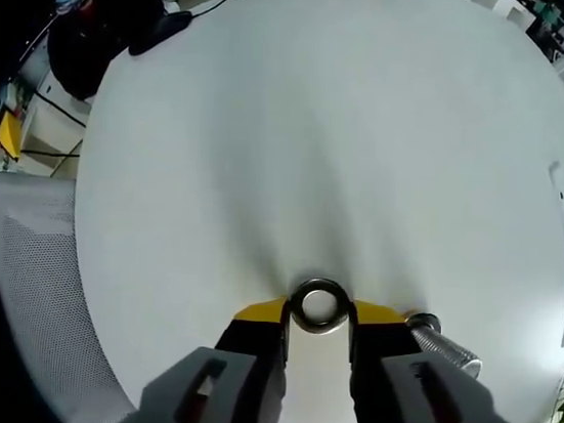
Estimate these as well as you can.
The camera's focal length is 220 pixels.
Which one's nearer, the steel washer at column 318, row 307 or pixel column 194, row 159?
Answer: steel washer at column 318, row 307
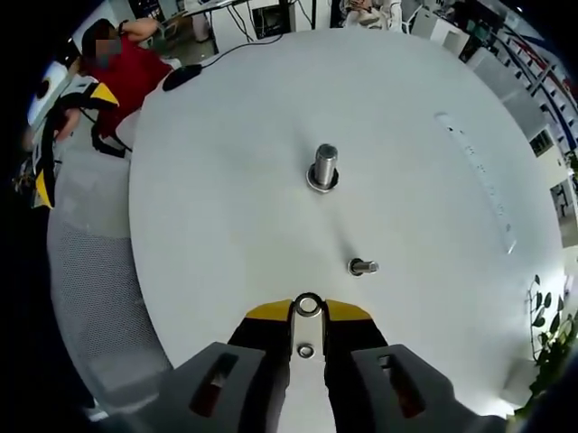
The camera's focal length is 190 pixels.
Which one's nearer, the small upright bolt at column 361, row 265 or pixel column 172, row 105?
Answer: small upright bolt at column 361, row 265
